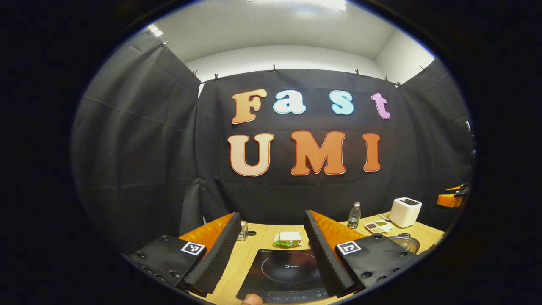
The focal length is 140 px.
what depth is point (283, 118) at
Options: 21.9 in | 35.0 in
35.0 in
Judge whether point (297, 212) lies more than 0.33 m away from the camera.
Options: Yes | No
Yes
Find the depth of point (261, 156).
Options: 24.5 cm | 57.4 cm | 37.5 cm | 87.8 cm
87.8 cm
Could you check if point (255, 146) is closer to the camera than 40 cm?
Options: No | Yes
No
